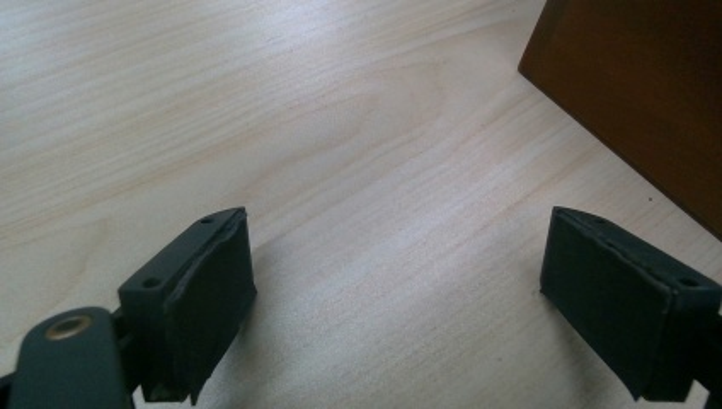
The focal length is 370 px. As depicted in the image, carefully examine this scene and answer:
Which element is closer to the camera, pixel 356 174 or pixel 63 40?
pixel 356 174

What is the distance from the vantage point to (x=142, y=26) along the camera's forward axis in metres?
0.159

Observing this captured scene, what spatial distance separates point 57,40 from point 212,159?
0.321 feet

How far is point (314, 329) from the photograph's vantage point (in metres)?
0.100

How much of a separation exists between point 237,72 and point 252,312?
0.313 feet

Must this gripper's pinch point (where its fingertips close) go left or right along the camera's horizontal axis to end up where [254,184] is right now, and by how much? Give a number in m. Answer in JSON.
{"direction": "left", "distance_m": 0.045}

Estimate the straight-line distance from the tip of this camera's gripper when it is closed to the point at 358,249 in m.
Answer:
0.012

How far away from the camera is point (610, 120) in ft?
0.407

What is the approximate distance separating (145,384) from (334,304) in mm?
50

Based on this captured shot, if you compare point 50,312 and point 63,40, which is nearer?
point 50,312

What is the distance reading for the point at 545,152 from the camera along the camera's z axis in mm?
128

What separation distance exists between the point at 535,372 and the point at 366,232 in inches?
2.31

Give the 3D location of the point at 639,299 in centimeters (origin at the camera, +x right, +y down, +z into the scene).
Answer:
(4.8, 1.6, 6.3)

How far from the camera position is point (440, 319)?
101 mm

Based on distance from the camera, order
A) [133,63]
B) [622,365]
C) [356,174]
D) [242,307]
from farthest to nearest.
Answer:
[133,63] → [356,174] → [242,307] → [622,365]

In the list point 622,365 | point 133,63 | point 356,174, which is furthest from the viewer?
point 133,63

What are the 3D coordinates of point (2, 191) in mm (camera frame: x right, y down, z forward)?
(-118, -4, 121)

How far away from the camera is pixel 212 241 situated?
0.250 feet

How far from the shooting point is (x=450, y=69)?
14.8cm

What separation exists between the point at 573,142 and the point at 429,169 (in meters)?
0.053

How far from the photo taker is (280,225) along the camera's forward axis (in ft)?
0.377

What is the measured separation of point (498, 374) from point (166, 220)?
0.106 m

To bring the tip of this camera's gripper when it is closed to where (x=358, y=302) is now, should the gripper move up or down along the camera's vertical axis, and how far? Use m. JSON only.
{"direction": "down", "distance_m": 0.020}

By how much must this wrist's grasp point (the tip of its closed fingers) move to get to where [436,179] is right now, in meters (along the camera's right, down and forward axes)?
(0.015, -0.016, 0.009)

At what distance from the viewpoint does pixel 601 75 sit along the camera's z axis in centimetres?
11.9

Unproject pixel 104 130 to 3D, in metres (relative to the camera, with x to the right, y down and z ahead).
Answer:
(-0.093, -0.027, 0.133)

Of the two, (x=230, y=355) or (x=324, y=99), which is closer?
(x=230, y=355)
